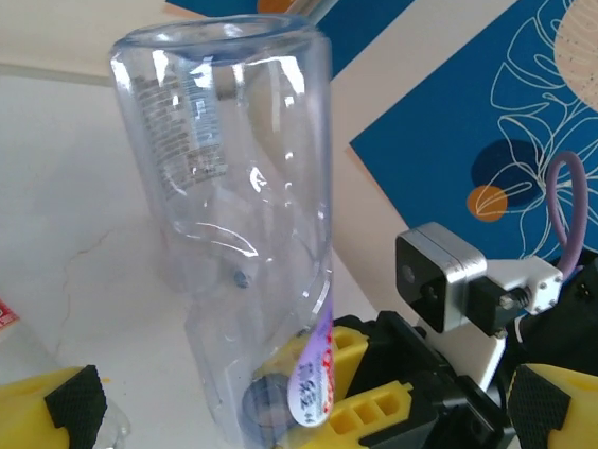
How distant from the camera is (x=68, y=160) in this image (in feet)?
1.499

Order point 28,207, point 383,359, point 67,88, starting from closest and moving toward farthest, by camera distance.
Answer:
point 383,359, point 28,207, point 67,88

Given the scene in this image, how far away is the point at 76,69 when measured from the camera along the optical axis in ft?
1.825

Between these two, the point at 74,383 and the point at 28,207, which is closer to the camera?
the point at 74,383

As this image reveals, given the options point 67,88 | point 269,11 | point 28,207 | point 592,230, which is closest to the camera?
point 28,207

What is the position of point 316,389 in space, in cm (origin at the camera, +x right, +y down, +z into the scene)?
(0.6, 5.9, 14.8)

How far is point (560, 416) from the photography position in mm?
76

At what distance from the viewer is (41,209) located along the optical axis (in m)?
0.402

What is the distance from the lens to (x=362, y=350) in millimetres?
217

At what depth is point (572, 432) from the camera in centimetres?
7.3

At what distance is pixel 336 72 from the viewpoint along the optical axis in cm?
75.9

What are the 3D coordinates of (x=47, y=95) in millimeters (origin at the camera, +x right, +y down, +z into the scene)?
(-296, -152, 487)

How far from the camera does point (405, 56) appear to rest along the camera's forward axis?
701 mm

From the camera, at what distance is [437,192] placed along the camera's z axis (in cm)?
71.6

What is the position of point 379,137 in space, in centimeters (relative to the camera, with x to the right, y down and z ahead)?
(14.2, -15.4, 74.5)

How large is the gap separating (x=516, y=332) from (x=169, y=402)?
30.4cm

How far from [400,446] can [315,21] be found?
2.425 ft

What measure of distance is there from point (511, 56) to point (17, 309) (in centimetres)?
70.4

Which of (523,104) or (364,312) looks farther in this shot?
(364,312)

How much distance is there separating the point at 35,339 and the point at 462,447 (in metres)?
0.324

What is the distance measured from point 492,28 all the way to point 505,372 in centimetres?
58.5

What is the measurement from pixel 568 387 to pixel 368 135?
0.707 m

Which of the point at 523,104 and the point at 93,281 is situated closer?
the point at 93,281
